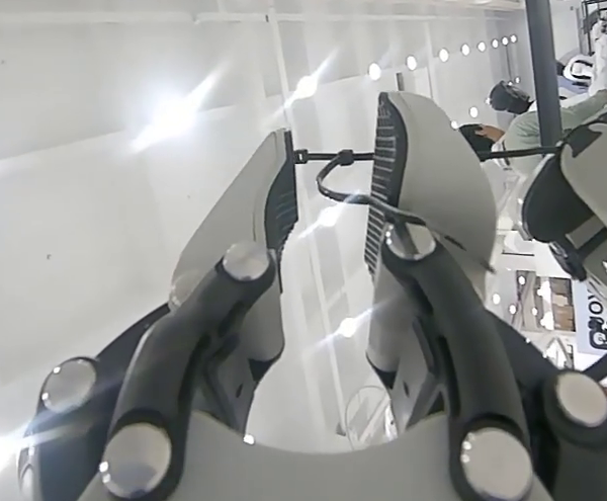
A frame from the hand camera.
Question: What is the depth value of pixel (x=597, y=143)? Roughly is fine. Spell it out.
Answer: Fifteen centimetres.

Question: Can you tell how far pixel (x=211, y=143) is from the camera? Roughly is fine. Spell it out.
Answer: Four hundred thirty-seven centimetres.

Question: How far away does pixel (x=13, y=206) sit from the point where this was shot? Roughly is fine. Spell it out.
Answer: Three hundred forty centimetres.

